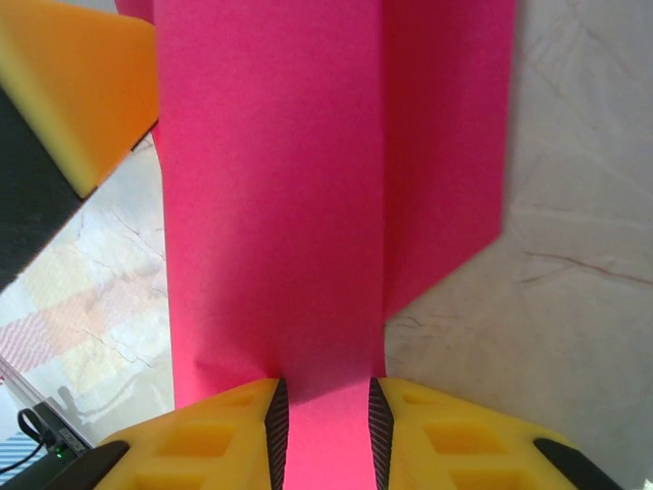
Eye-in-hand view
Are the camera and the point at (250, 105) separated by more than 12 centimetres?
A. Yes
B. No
B.
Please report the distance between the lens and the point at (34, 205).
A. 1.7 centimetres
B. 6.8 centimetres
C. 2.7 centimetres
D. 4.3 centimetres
B.
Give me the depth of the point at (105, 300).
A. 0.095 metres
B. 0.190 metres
B.
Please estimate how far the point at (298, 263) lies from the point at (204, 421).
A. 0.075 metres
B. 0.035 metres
B.
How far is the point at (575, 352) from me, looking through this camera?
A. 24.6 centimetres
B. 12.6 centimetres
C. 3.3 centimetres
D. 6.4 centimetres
D.
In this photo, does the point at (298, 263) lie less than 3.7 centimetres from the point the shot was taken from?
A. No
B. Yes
A.
